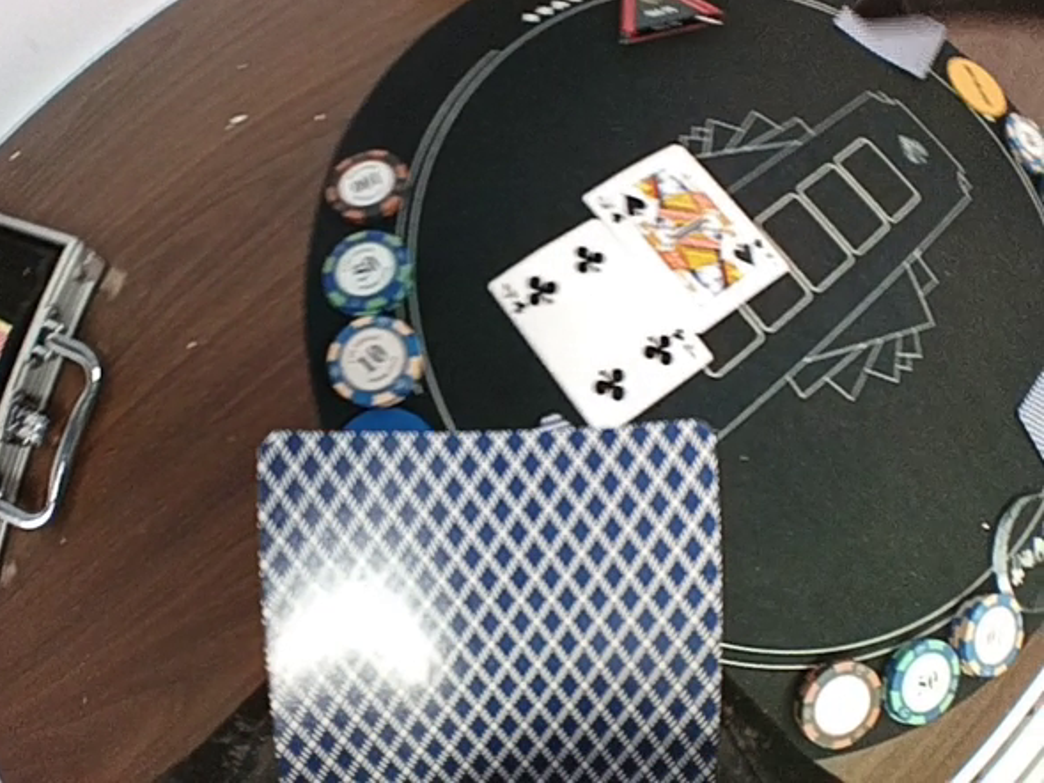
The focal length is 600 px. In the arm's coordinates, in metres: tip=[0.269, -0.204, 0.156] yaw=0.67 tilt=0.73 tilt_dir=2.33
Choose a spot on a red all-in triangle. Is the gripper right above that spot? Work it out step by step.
Red all-in triangle: pixel (656, 7)
Going straight down, the gripper lands at: (498, 683)
Gap right in the image ≈ 0.084 m
Gap up in the image ≈ 0.322 m
Image right, in the arm's axes = (cos(yaw), sin(yaw)) = (cos(0.67), sin(0.67)) = (0.784, 0.621)
Image up, in the arm's axes = (-sin(yaw), cos(yaw)) = (-0.621, 0.784)
Move = gap right × image right + gap up × image up = 0.084 × (0.784, 0.621) + 0.322 × (-0.621, 0.784) = (-0.134, 0.305) m
Target = tip + move = (0.269, -0.204) + (-0.134, 0.305) = (0.135, 0.101) m
Distance to move = √((-0.134)² + 0.305²) = 0.333 m
Lined up (within 0.02 m)? 0.333 ≥ 0.02, so no
